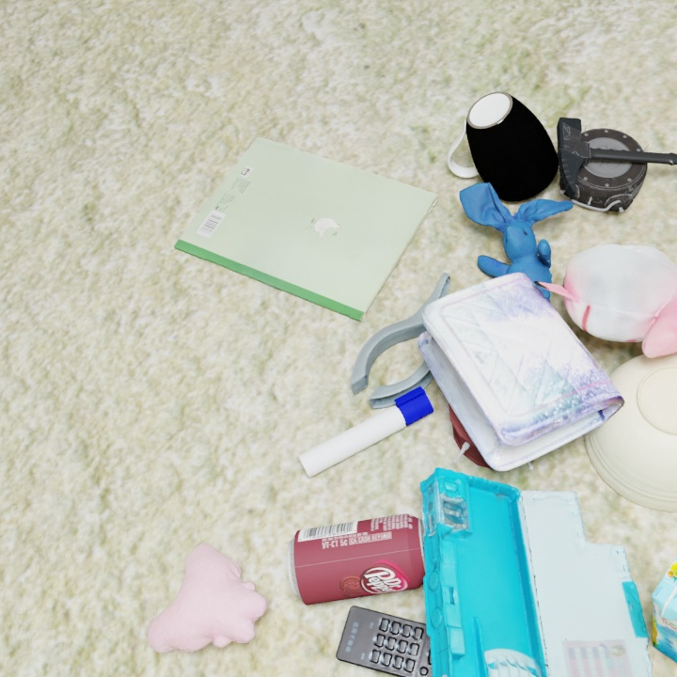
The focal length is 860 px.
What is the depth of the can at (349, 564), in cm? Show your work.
Edge pixels: (290, 568), (422, 549)
Physical span across the view ~ 11.4 cm
Apparent span = sqrt((422 - 290)**2 + (568 - 549)**2) = 133 px
Distance = focal length * physical span / apparent span = 860 * 11.4 / 133 = 73.7 cm
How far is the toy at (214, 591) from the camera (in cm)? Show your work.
Edge pixels: (216, 549), (158, 652)
Physical span across the view ~ 10.1 cm
Apparent span = sqrt((216 - 158)**2 + (652 - 549)**2) = 118 px
Distance = focal length * physical span / apparent span = 860 * 10.1 / 118 = 73.6 cm
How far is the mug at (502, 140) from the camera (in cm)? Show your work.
Edge pixels: (465, 124), (556, 174)
Physical span across the view ~ 11.3 cm
Apparent span = sqrt((556 - 465)**2 + (174 - 124)**2) = 104 px
Distance = focal length * physical span / apparent span = 860 * 11.3 / 104 = 93.4 cm
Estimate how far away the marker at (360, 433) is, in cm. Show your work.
Edge pixels: (302, 467), (428, 397)
Physical span across the view ~ 13.7 cm
Apparent span = sqrt((428 - 302)**2 + (467 - 397)**2) = 144 px
Distance = focal length * physical span / apparent span = 860 * 13.7 / 144 = 81.8 cm
